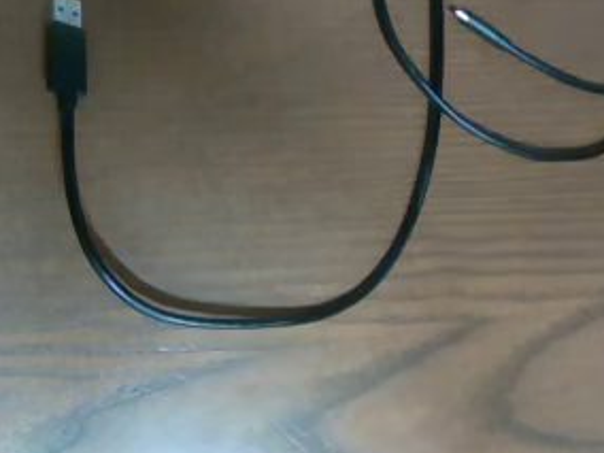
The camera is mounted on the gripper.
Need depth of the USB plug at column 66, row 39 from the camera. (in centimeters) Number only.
28.0
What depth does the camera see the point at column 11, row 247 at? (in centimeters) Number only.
26.8
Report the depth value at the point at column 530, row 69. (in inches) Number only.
13.6
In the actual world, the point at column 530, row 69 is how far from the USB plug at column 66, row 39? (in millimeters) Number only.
217
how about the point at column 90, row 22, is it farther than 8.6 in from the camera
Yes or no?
yes
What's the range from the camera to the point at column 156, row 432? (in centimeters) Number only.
27.8
